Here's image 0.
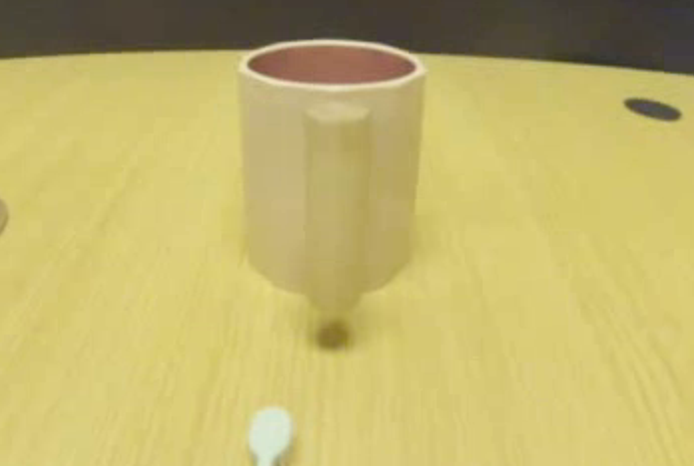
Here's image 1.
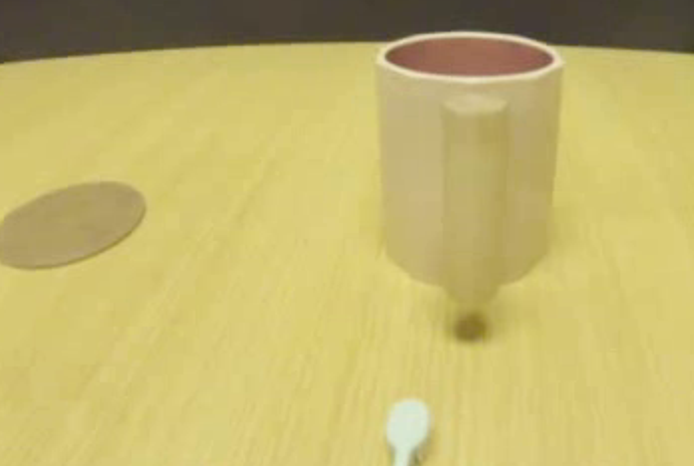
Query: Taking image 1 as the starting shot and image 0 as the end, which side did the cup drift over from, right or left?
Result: Right.
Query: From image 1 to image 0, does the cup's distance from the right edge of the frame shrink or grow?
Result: Grow.
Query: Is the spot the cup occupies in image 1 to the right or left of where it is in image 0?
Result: Right.
